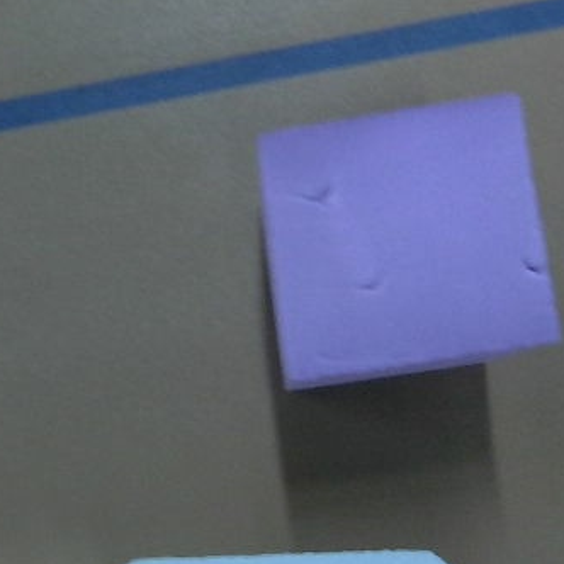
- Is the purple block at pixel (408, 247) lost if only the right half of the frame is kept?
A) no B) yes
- A)
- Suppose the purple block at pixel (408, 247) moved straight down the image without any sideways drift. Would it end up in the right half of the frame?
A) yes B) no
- A)
